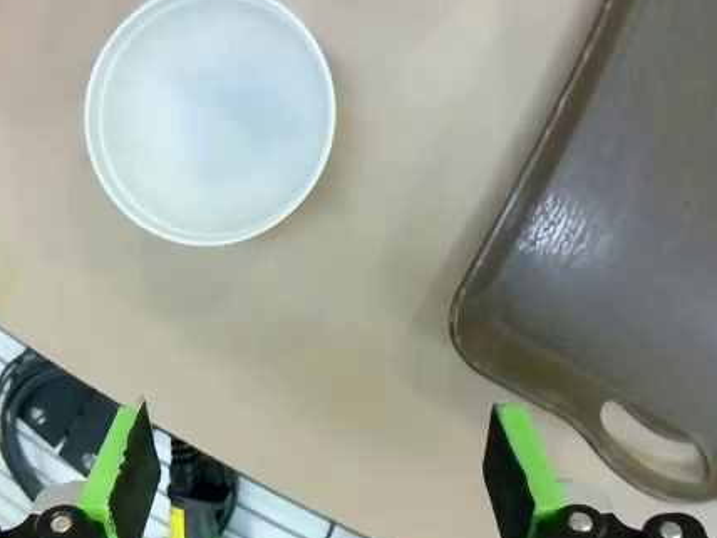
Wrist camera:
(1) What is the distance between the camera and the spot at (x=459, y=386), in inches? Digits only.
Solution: 12.2
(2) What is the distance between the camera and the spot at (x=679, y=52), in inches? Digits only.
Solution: 10.5
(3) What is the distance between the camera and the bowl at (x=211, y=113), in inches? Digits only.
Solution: 11.1
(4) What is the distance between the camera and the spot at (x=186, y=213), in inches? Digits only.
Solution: 11.5
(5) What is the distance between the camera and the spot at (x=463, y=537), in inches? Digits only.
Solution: 12.9
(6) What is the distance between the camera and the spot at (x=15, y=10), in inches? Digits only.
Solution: 11.3
